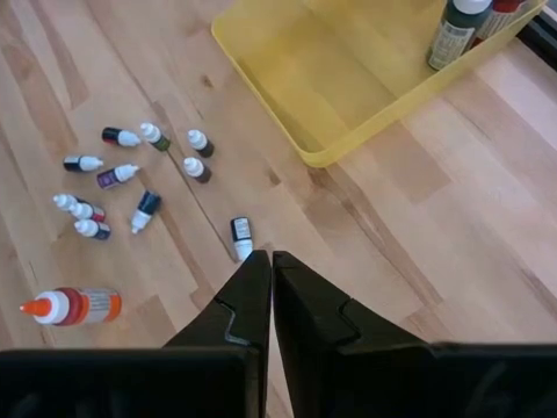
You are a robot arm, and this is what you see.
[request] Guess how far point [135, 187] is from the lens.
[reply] Roughly 42.0cm from the viewpoint.
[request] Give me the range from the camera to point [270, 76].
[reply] Roughly 42.7cm from the viewpoint.
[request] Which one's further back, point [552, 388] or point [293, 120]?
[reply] I'd go with point [293, 120].
